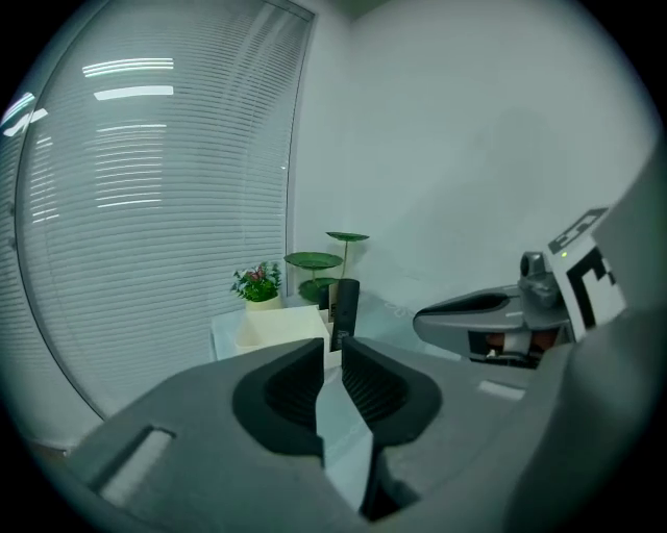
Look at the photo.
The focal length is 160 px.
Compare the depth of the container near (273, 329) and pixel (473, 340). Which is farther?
the container near (273, 329)

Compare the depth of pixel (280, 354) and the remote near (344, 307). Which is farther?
the remote near (344, 307)

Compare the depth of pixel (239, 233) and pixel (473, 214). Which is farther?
pixel (239, 233)

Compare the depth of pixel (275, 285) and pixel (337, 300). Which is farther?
pixel (275, 285)

